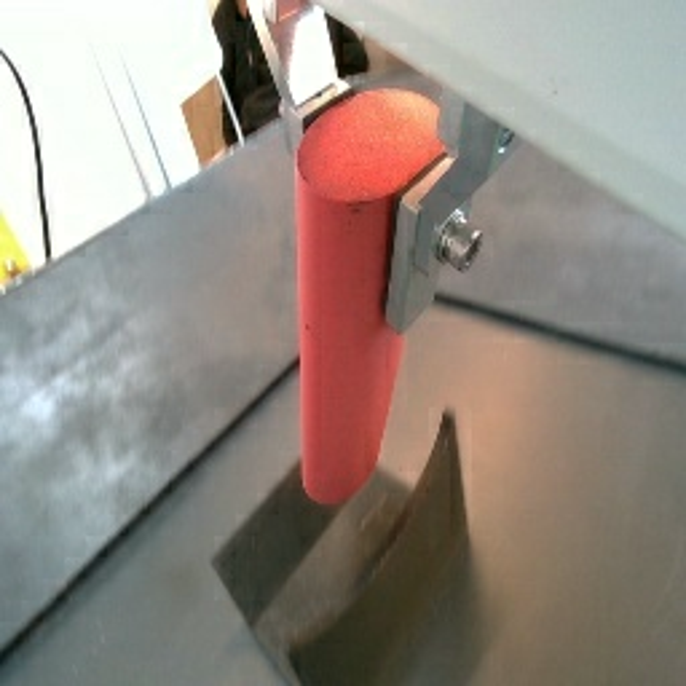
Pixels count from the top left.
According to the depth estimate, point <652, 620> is 20cm from the camera.
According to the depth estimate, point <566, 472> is 27cm from the camera.
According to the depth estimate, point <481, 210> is 42cm from the camera.
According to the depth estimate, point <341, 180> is 13cm from the camera.
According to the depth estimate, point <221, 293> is 44cm from the camera.
